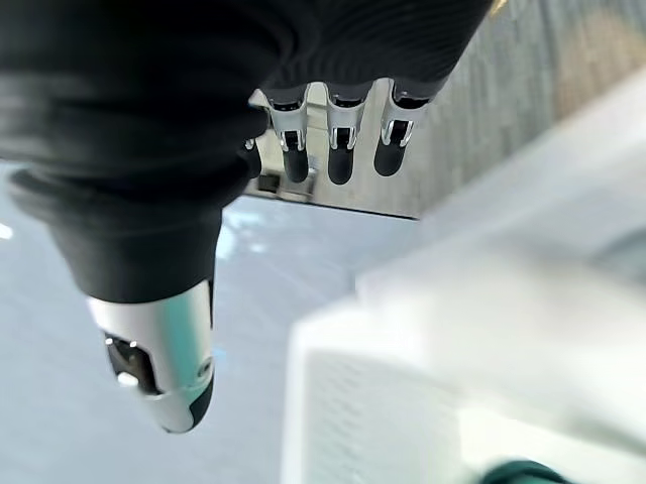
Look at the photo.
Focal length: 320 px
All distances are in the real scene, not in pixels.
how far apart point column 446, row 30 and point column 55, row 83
Approx. 7.5 cm.
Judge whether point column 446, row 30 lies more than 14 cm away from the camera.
No.
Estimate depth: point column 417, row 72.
Approx. 8.1 cm.
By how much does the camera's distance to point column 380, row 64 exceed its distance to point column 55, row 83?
Approx. 3.3 cm.
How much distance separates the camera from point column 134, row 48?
Approx. 4.1 cm.
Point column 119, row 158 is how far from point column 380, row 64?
Approx. 6.3 cm.
